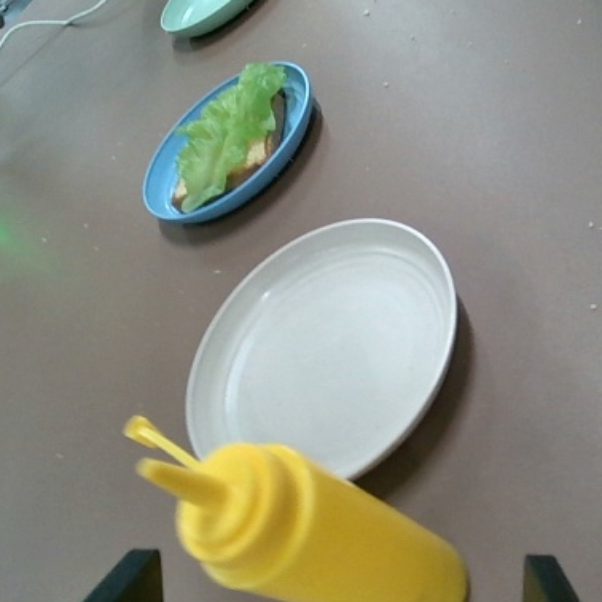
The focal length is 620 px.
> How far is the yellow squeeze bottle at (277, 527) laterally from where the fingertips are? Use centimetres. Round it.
Left: 2cm.
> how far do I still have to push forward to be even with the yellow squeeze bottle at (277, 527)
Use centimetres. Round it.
Roughly 2cm.
